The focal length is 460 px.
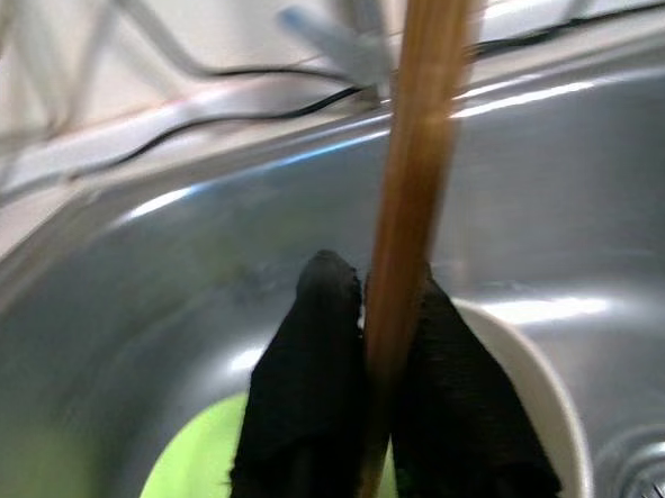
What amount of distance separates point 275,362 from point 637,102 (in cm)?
29.8

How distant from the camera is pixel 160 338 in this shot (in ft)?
1.133

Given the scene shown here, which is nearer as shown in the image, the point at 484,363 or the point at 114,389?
the point at 484,363

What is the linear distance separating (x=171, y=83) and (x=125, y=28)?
0.181 feet

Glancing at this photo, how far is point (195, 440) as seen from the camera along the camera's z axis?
1.001 feet

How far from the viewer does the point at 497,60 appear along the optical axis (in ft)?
1.117

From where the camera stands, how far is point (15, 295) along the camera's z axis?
27.2cm

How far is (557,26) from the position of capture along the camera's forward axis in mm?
338

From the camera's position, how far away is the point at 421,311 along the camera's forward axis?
0.231ft

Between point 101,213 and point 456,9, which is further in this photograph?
point 101,213

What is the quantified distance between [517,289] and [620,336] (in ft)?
0.251

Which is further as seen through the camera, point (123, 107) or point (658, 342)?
point (123, 107)

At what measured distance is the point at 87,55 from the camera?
0.389m

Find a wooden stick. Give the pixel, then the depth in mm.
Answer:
(414,188), 59 mm

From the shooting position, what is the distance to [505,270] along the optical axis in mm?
346

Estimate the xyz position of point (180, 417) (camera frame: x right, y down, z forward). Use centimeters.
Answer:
(-11.4, 12.7, 34.1)

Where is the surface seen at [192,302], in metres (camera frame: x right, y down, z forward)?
(-0.111, 0.043, 0.358)

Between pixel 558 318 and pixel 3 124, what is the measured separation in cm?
52.3
